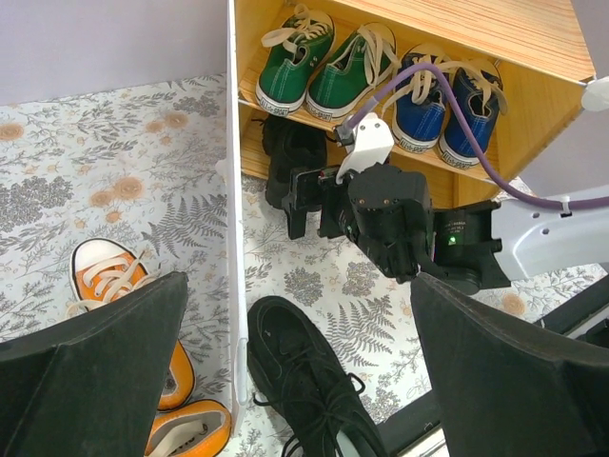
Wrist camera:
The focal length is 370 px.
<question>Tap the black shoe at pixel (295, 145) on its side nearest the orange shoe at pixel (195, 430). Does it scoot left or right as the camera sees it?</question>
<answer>right</answer>
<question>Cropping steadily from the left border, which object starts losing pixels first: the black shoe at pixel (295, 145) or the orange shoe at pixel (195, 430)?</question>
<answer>the orange shoe</answer>
